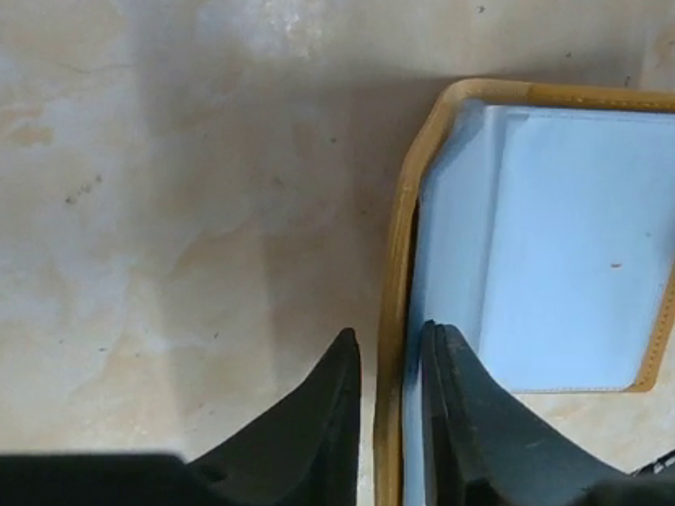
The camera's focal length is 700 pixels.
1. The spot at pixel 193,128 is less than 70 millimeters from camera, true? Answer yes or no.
No
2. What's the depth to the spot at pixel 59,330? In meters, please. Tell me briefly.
The camera is separated from the spot at pixel 59,330 by 0.166 meters.
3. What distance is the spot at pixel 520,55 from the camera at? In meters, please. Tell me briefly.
The spot at pixel 520,55 appears at a camera distance of 0.190 meters.
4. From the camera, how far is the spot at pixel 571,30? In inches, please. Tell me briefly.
Seen from the camera, the spot at pixel 571,30 lies at a depth of 7.6 inches.
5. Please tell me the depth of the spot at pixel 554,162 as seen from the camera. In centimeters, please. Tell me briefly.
The range from the camera to the spot at pixel 554,162 is 17.3 centimeters.
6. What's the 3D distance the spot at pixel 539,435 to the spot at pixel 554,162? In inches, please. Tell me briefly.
The distance from the spot at pixel 539,435 to the spot at pixel 554,162 is 3.9 inches.
